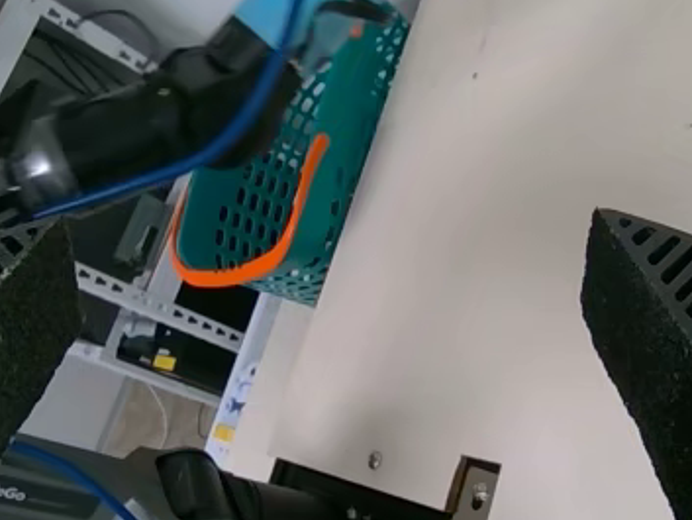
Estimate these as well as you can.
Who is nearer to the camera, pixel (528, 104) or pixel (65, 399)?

pixel (528, 104)

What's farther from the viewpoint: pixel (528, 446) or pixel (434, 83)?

pixel (434, 83)

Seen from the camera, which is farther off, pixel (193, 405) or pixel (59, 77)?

pixel (193, 405)

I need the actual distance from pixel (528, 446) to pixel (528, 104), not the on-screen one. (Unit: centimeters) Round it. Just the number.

29

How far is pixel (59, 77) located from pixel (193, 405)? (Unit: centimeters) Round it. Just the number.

135

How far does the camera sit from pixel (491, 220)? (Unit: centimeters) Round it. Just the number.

62

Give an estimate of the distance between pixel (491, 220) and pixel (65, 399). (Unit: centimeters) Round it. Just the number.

252

